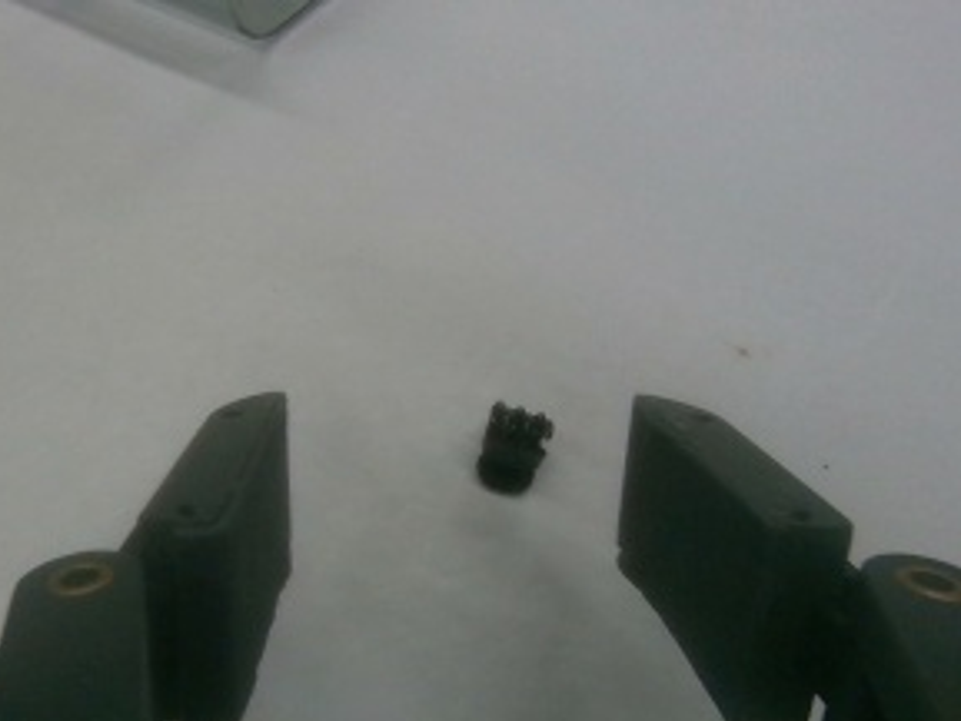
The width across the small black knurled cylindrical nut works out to 1 centimetre.
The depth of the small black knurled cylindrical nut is 13 centimetres.
